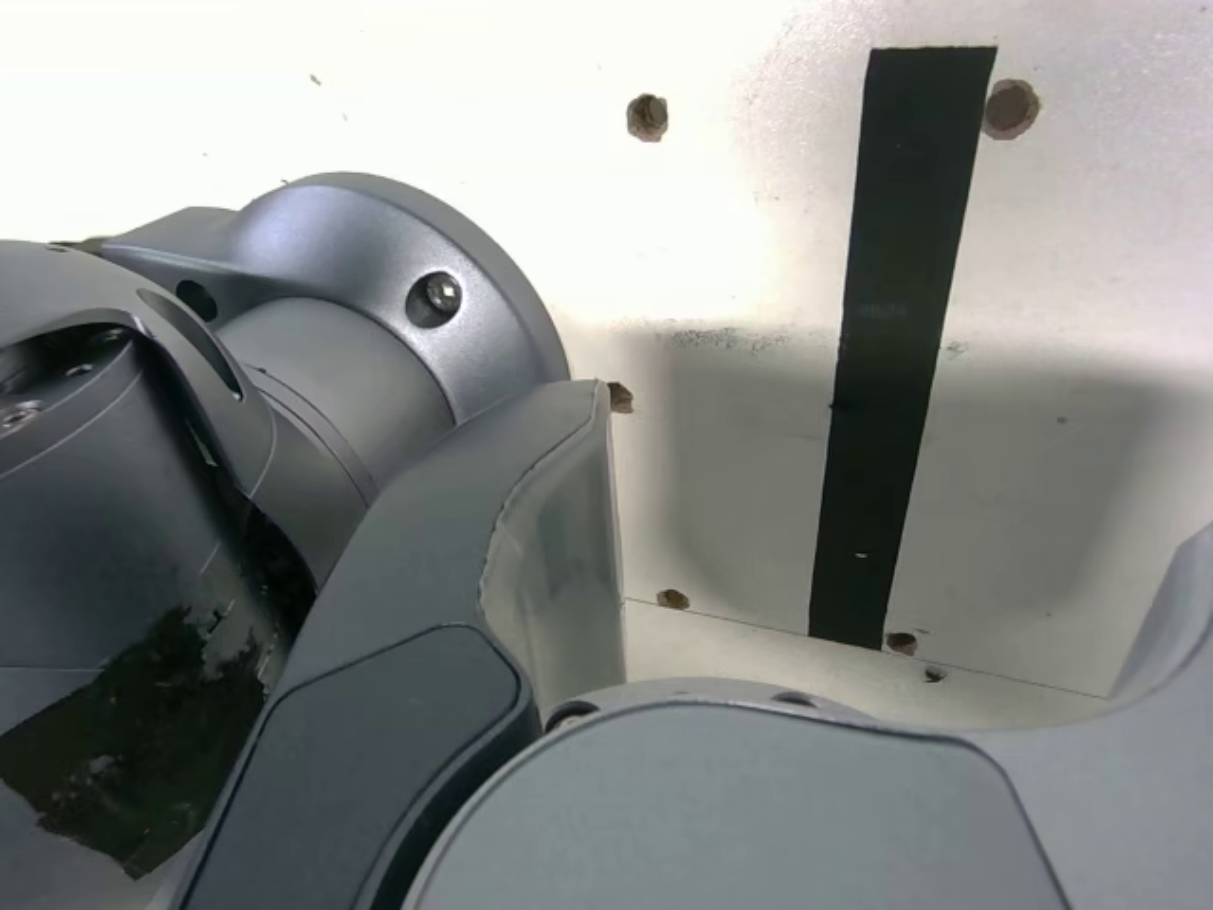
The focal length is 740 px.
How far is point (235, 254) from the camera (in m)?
0.175
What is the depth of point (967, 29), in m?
0.121
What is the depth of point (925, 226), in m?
0.140
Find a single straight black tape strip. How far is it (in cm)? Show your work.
Location: (901, 344)
Edge pixels: (841, 331), (938, 349)
Apparent size = √((938 - 841)² + (349 - 331)²) = 99 px
True size ≈ 2.0 cm
Depth = focal length × true size / apparent size = 740 × 2.0 / 99 = 14.9 cm
